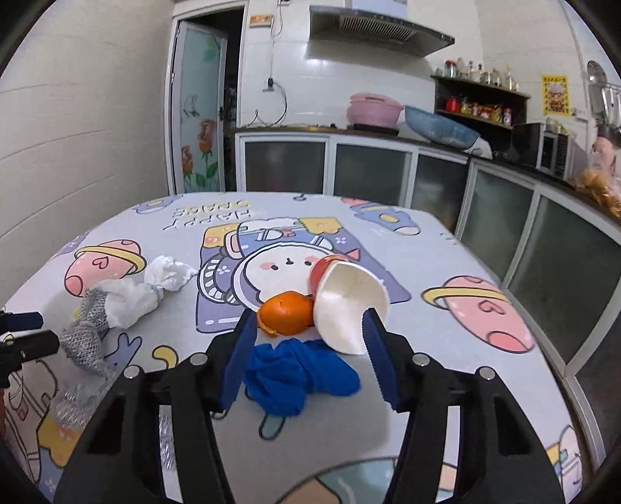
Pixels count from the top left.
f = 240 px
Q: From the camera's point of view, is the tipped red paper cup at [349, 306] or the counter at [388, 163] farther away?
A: the counter
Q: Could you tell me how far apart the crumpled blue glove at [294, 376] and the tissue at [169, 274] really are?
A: 182mm
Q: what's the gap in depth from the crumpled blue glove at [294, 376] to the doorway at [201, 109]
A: 1677mm
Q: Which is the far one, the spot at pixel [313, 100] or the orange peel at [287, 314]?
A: the spot at pixel [313, 100]
